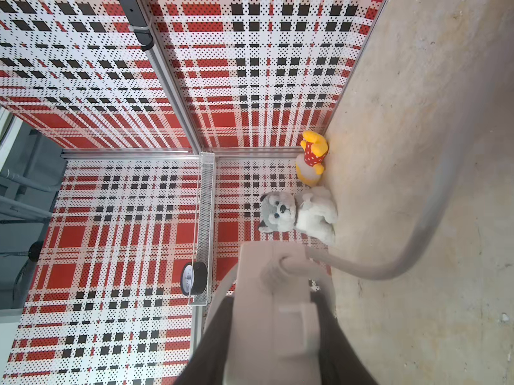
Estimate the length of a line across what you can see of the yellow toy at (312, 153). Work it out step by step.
True span ≈ 16.8 cm
Edges: (305, 184), (317, 133)
Span in the image = √((317 − 305)² + (184 − 133)²) = 52 px
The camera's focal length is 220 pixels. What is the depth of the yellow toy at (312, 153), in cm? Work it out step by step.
Distance = focal length × true span ÷ span in the image = 220 × 16.8 ÷ 52 = 71.1 cm
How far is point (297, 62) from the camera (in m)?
0.552
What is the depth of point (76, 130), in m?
0.711
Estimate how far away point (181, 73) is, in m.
0.550
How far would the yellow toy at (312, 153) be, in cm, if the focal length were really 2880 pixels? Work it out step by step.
Distance = focal length × true span ÷ span in the image = 2880 × 16.8 ÷ 52 = 930.5 cm
